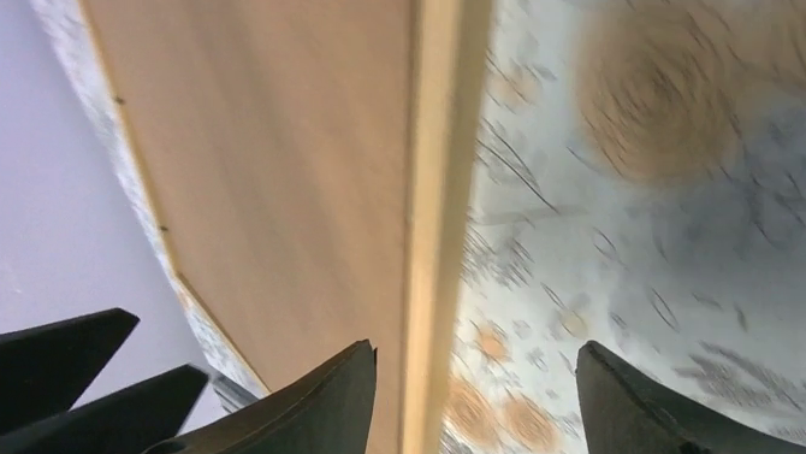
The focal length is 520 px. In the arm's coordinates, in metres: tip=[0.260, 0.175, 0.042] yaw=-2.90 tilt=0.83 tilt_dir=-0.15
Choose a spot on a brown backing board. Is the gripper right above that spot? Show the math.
Brown backing board: at (261, 77)
Going straight down, the gripper lands at: (560, 295)
Gap right in the picture ~ -0.178 m
Gap up in the picture ~ 0.045 m
Picture right, in the arm's axes = (cos(yaw), sin(yaw)) = (cos(-2.90), sin(-2.90)) = (-0.971, -0.239)
Picture up, in the arm's axes = (-sin(yaw), cos(yaw)) = (0.239, -0.971)
Move = gap right * picture right + gap up * picture up = -0.178 * (-0.971, -0.239) + 0.045 * (0.239, -0.971) = (0.184, -0.001) m
Target = tip + move = (0.260, 0.175) + (0.184, -0.001) = (0.444, 0.174) m
Distance to move = sqrt(0.184**2 + (-0.001)**2) = 0.184 m
Lined up (within 0.02 m)? 0.184 >= 0.02, so no
